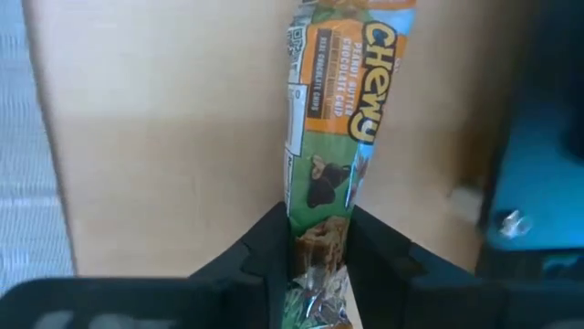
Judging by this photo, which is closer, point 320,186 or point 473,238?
point 320,186

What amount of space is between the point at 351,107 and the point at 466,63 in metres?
0.06

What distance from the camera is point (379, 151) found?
0.360 feet

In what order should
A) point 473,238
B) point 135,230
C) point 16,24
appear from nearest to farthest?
point 16,24, point 135,230, point 473,238

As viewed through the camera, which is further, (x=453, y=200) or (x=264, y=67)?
(x=453, y=200)

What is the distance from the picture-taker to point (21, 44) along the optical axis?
0.08m

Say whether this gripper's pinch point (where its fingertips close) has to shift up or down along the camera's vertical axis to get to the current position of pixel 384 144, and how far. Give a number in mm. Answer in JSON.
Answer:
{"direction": "up", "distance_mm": 25}

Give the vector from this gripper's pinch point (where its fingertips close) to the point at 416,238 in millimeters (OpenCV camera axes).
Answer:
(41, 13, 13)

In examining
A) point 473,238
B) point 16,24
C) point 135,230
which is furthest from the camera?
point 473,238

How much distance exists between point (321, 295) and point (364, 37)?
7.6 cm

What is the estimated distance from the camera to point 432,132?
0.11 metres

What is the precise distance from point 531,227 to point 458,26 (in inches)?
2.91

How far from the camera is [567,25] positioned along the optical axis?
8.5 cm

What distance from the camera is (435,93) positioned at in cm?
10.7

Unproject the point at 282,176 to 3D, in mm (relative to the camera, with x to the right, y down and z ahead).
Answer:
(-4, 5, 106)

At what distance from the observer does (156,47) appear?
0.291 ft

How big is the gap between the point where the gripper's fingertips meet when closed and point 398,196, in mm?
32

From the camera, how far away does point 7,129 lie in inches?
3.47

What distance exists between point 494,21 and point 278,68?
78 mm

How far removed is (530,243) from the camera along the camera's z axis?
0.339 ft

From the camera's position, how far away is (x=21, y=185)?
0.09m

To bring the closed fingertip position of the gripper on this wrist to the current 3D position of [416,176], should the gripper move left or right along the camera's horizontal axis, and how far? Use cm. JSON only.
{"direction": "right", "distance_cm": 3.8}

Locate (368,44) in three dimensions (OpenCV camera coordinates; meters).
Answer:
(0.018, -0.028, 0.071)

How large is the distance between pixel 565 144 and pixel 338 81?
0.267 ft

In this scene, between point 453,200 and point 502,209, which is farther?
point 453,200

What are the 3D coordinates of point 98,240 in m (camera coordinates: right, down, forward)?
(-0.068, 0.027, 0.102)

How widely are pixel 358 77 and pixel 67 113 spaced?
0.286ft
